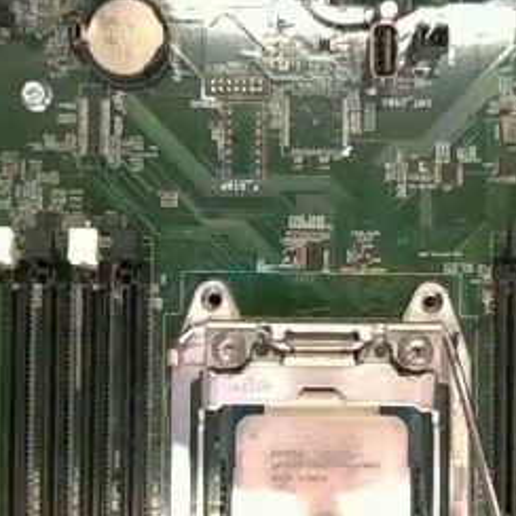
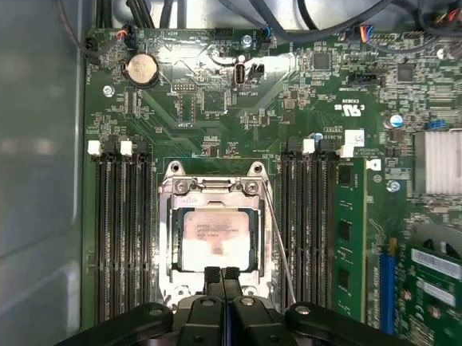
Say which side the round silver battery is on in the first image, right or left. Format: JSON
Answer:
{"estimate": "left"}
